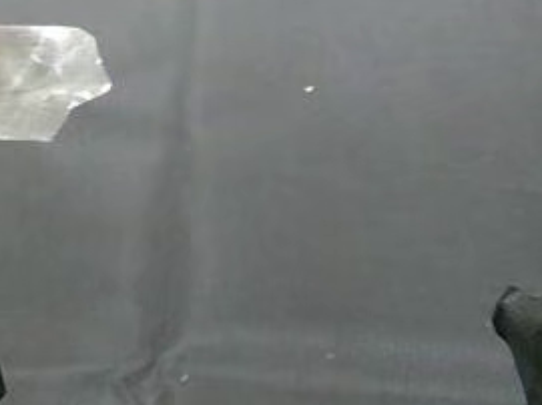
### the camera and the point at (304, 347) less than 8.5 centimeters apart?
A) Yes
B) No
B)

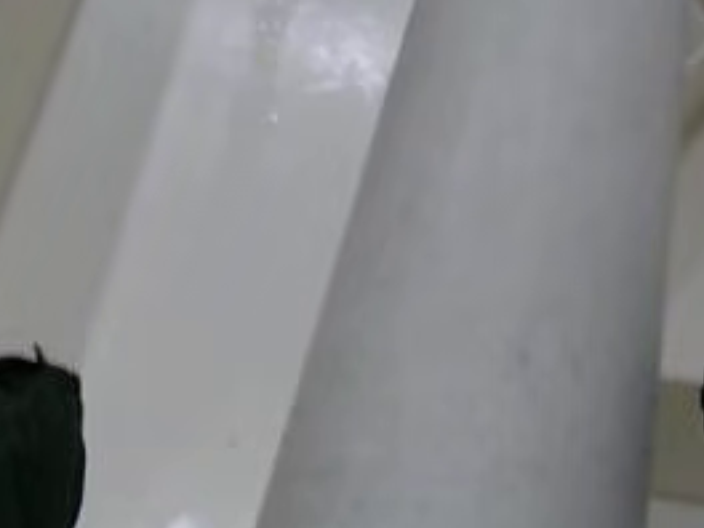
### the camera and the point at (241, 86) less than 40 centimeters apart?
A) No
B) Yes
B)

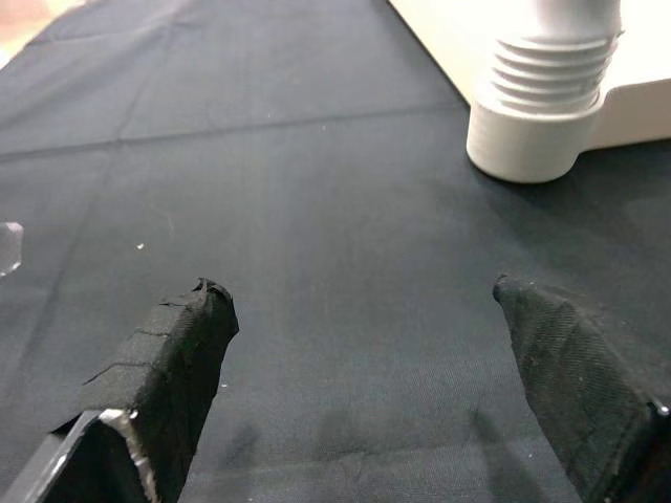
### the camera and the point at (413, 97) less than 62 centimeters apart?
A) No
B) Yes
B)

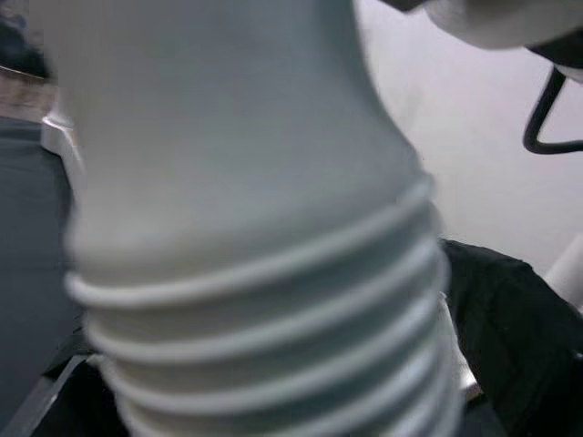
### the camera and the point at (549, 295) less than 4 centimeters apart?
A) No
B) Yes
A)

